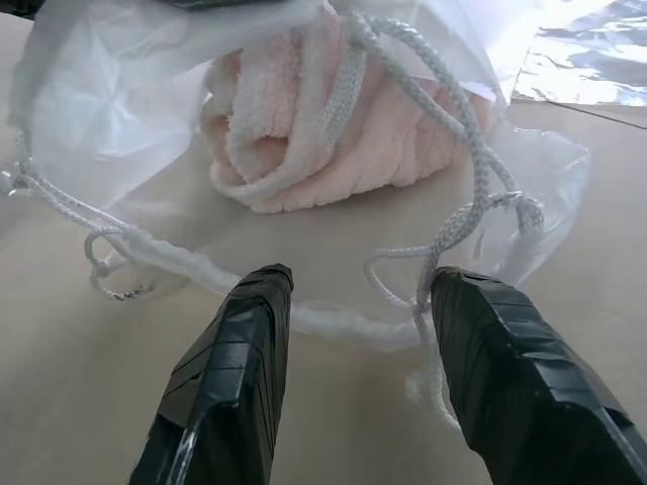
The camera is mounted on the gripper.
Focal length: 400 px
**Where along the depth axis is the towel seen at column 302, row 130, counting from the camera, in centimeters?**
about 14.2 centimeters

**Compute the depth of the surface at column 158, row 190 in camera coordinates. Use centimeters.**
about 19.6 centimeters

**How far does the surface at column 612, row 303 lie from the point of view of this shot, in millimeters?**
about 118 millimeters

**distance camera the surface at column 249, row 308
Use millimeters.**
about 71 millimeters

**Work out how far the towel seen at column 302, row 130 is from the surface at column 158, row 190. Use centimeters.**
about 9.2 centimeters

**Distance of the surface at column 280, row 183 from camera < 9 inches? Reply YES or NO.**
YES

